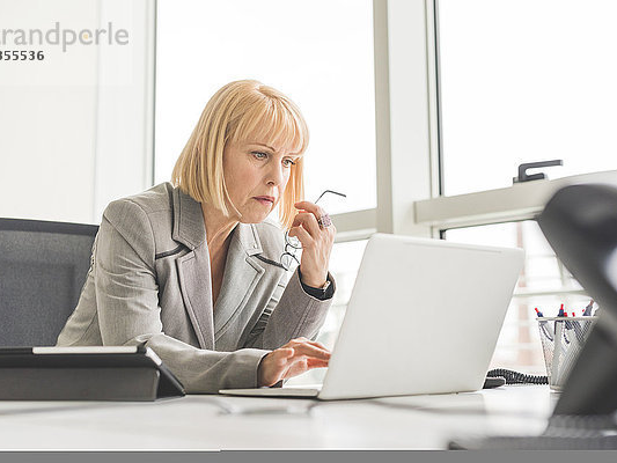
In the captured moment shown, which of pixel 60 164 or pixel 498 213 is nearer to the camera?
pixel 498 213

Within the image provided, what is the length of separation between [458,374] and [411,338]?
0.14 metres

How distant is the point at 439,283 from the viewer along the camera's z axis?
98cm

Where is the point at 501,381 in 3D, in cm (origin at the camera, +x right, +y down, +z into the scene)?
(31, 24, 124)

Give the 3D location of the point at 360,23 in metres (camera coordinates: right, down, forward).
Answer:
(0.17, -0.67, 2.50)

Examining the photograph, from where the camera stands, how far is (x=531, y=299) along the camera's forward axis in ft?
6.63

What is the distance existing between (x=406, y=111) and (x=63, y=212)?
169 cm

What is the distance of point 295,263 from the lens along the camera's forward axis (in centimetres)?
177

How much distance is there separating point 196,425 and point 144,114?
2956 mm

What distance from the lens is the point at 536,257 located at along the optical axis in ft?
6.54

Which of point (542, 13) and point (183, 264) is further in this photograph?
point (542, 13)

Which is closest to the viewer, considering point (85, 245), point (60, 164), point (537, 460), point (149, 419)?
point (537, 460)

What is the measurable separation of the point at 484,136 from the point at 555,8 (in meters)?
0.38

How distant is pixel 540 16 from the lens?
2049mm

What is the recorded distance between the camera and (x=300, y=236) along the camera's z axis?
5.04ft

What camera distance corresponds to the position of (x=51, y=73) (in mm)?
3271

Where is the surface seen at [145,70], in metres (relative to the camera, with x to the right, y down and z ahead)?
(-0.72, -0.71, 3.42)

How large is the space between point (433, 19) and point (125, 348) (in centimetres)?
177

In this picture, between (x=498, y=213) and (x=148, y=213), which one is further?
(x=498, y=213)

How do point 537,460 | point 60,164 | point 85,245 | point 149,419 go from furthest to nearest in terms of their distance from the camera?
1. point 60,164
2. point 85,245
3. point 149,419
4. point 537,460

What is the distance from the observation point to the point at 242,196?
155 cm

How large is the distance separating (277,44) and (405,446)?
2.55m

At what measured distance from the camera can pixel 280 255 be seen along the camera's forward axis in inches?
66.8
